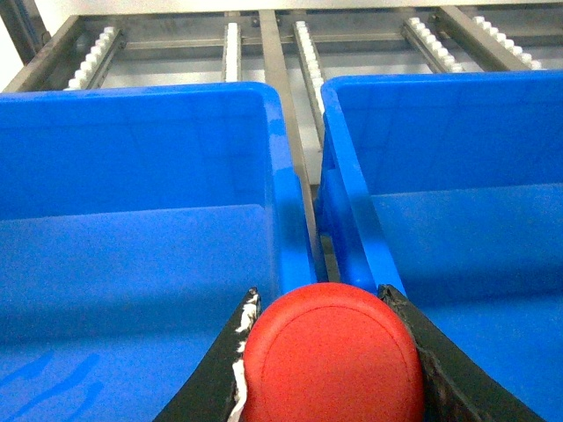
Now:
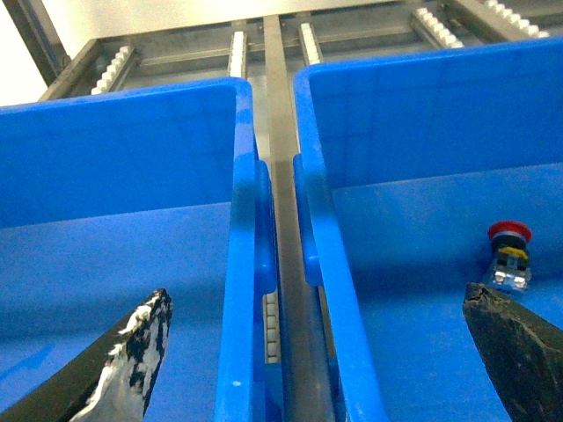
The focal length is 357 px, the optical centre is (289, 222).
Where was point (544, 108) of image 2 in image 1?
[543, 134]
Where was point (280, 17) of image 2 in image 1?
[275, 12]
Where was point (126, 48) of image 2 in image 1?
[111, 29]
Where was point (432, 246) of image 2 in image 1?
[436, 259]
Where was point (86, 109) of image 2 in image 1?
[98, 103]
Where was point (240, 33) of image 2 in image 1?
[234, 25]
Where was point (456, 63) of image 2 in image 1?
[472, 87]
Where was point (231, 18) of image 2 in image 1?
[225, 9]
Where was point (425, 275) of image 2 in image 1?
[430, 288]
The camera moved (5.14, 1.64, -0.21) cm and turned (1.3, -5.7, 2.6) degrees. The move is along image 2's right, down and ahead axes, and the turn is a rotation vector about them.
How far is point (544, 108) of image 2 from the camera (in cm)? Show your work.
Same point in image 1: (543, 134)
Lens distortion: small
Without the rotation = (543, 134) rotated by (-1.3, 5.7, -2.6) degrees = (594, 123)
Parallax in x = 594 − 544 = 50 px
Pixels from centre = 594 − 289 = 305 px
Depth = (focal length × move right − pixels from centre × move ahead) ÷ parallax = (357 × 5.14 − 305 × (-0.21)) ÷ 50 = (1834.98 − (-64.05)) ÷ 50 = 1899.03 ÷ 50 = 38.0 cm
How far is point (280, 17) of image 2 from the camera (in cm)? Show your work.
Same point in image 1: (275, 12)
Lens distortion: small
Without the rotation = (275, 12) rotated by (-1.3, 5.7, -2.6) degrees = (301, 23)
Parallax in x = 301 − 280 = 21 px
Pixels from centre = 301 − 289 = 12 px
Depth = (focal length × move right − pixels from centre × move ahead) ÷ parallax = (357 × 5.14 − 12 × (-0.21)) ÷ 21 = (1834.98 − (-2.52)) ÷ 21 = 1837.5 ÷ 21 = 87.5 cm
